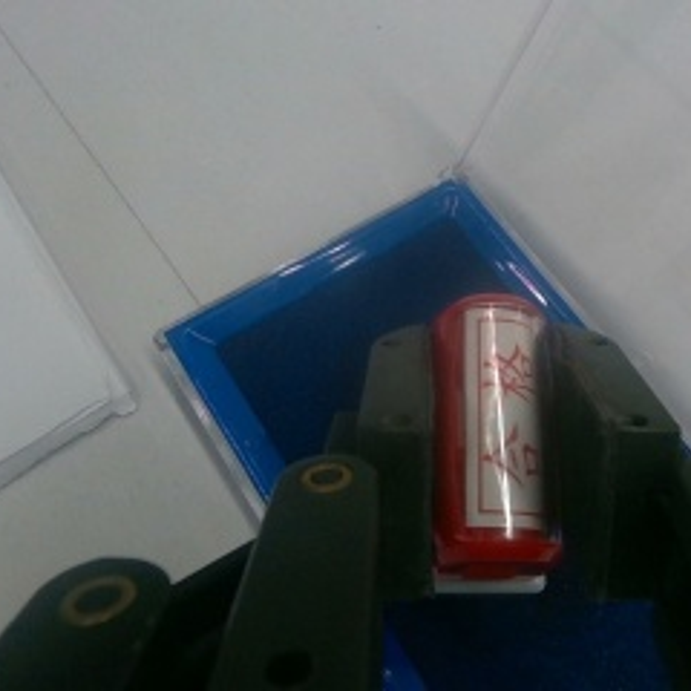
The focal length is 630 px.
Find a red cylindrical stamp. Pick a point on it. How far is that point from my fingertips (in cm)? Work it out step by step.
Where the fingertips would meet: pixel (482, 393), depth ≈ 11.2 cm
Red cylindrical stamp: pixel (496, 542), depth ≈ 8.9 cm
Forward = object depth − fingertip depth = 8.9 − 11.2 = -2.3 cm
Right of the fingertips ≈ 0.0 cm
Down from the fingertips ≈ 2.0 cm
Distance = √(forward² + right² + down²) = √((-2.3)² + 0.0² + 2.0²) = 3.0 cm
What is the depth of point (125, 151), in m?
0.18
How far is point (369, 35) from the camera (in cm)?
20.3
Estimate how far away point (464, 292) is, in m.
0.15
